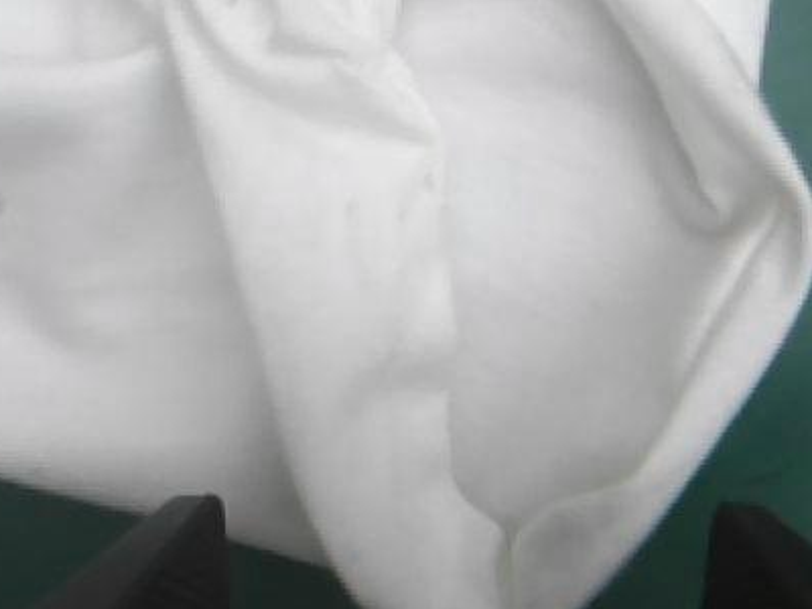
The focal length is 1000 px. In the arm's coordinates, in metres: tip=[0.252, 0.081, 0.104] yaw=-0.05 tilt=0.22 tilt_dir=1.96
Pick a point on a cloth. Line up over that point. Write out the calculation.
Cloth: at (364, 204)
Going straight down, the gripper lands at: (473, 528)
Offset right in the picture ≈ -0.015 m
Offset up in the picture ≈ 0.043 m
Picture right, in the arm's axes = (cos(yaw), sin(yaw)) = (cos(-0.05), sin(-0.05)) = (0.999, -0.050)
Picture up, in the arm's axes = (-sin(yaw), cos(yaw)) = (0.050, 0.999)
Move = offset right × picture right + offset up × picture up = -0.015 × (0.999, -0.050) + 0.043 × (0.050, 0.999) = (-0.013, 0.044) m
Goal = tip + move = (0.252, 0.081) + (-0.013, 0.044) = (0.239, 0.125) m
Length of the move = √((-0.013)² + 0.044²) = 0.046 m
Lined up already (within 0.02 m)? 0.046 ≥ 0.02, so no
